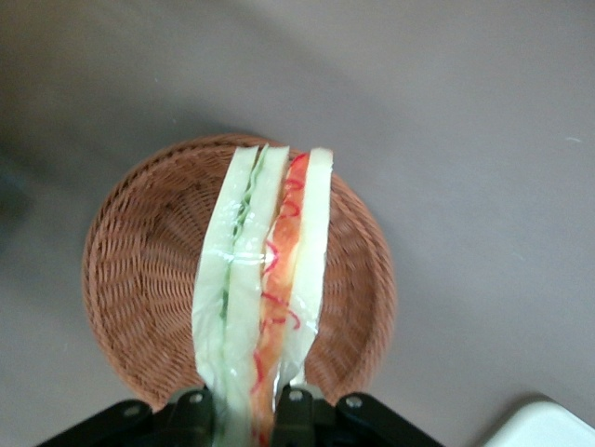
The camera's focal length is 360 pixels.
How far away from the viewer does the spot at [504, 184] sit (metres)? 0.350 m
How far is the spot at [130, 184] from where the picture was taken (metres)? 0.316 m
The spot at [332, 395] and the spot at [404, 402]: which of them is farther from the lens? the spot at [404, 402]
Judge whether the spot at [553, 223] lies more than 0.15 m away from the camera. Reply YES or NO. YES
How far do you reckon the spot at [130, 184] is from the spot at [404, 402] (metres)? 0.361 m
For this image, determine the depth of the spot at [94, 77]. (Unit: metres) 0.356 m
